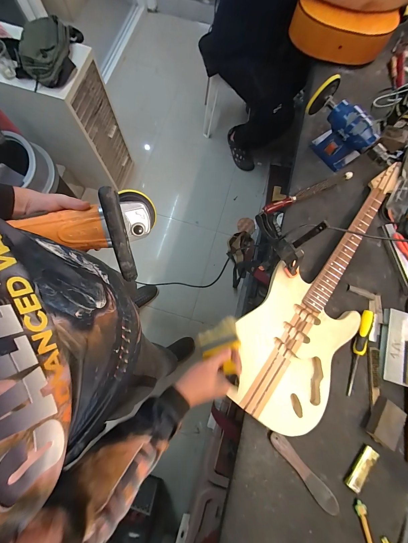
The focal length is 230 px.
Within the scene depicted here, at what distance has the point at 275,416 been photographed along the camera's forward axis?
1.925 ft

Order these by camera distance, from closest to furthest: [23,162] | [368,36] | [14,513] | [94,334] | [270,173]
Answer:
[14,513]
[94,334]
[368,36]
[23,162]
[270,173]

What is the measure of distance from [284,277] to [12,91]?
126.8 cm

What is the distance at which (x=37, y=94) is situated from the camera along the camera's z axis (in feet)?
2.94

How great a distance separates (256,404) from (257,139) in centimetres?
148.8

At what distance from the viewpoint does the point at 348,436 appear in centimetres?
60.9

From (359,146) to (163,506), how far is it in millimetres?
1770

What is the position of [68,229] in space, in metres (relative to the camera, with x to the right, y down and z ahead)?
(-0.255, -0.078, 0.433)

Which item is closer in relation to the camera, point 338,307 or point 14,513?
point 14,513

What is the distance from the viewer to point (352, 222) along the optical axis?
749 millimetres

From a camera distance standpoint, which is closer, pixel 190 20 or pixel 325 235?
pixel 325 235

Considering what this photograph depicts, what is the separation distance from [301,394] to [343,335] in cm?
19.7

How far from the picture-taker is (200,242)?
1603 millimetres

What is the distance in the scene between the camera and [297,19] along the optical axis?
2.838ft

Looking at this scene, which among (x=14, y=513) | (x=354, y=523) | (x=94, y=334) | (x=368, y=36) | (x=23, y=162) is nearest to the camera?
(x=14, y=513)

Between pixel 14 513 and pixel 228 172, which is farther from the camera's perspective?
pixel 228 172

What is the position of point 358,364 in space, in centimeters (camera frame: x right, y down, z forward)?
(44.1, 26.6, 65.6)

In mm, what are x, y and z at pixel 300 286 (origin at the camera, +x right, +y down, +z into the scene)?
(280, 43, 667)

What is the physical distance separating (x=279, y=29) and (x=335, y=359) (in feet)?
4.70

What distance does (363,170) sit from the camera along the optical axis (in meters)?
0.80

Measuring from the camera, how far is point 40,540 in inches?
8.74

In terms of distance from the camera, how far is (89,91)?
102.6 cm

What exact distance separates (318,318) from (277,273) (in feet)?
0.56
